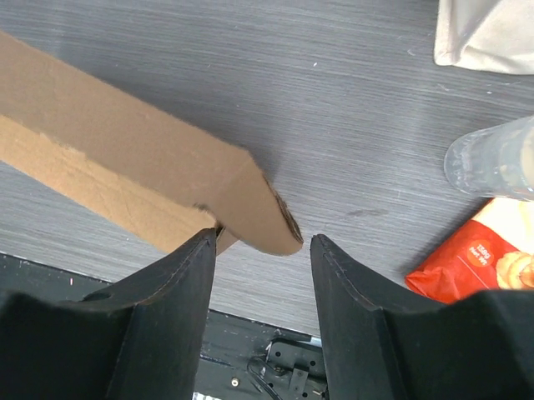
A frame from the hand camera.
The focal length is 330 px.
From the jaws, how far left or right is the cardboard seen at (62, 117)? Roughly is fine. Answer in a sentence. -> The side offset from the fingertips to the cardboard seen at (62, 117) works out to 4 inches left.
Going 3.9 inches along the direction the fingers point: short of the cardboard seen at (62, 117) still? -> no
